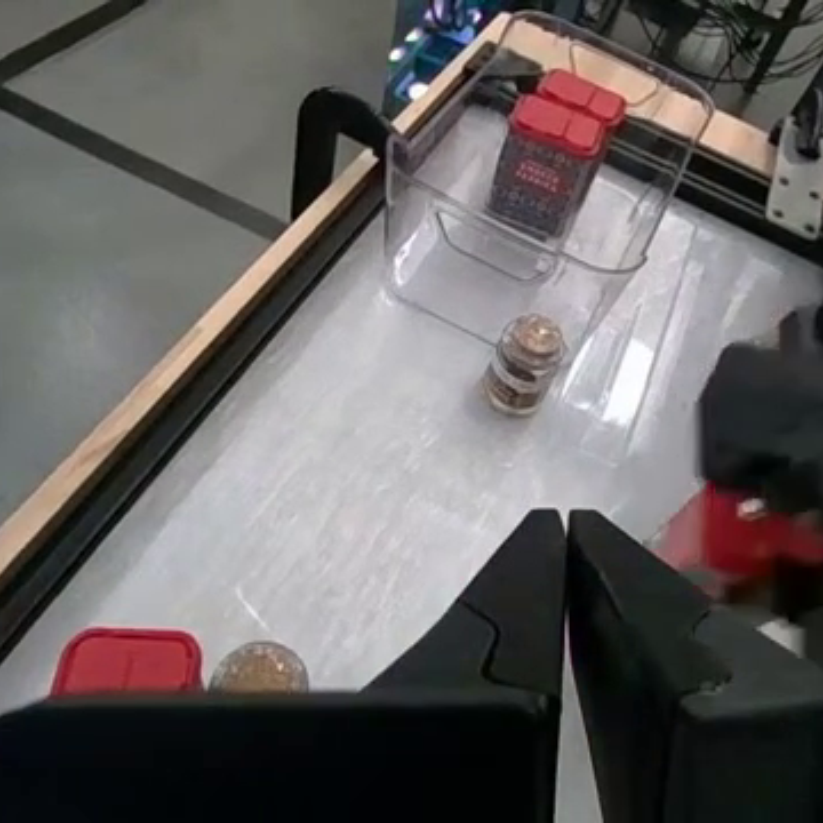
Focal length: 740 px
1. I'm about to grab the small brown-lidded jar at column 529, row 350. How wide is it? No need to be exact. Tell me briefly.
Maybe 39 millimeters.
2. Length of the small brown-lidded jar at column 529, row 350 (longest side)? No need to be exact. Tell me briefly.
Roughly 66 millimeters.
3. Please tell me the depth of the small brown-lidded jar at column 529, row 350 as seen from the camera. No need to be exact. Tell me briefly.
443 millimeters, roughly.
